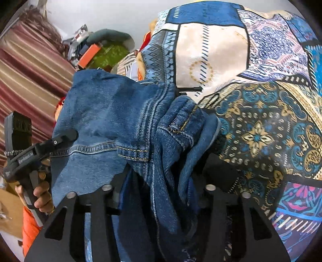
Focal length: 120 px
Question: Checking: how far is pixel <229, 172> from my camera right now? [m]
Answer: Pixel <229, 172> sits about 0.093 m away.

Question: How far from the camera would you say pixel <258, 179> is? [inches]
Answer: Its depth is about 3.3 in.

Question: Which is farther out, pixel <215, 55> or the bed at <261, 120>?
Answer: I'd go with pixel <215, 55>.

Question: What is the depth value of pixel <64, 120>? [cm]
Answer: I'd estimate 15.6 cm.

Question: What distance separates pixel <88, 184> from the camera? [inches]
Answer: Somewhere near 4.4 in.

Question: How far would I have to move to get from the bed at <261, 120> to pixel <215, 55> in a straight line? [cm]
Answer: It comes to 19.4 cm.

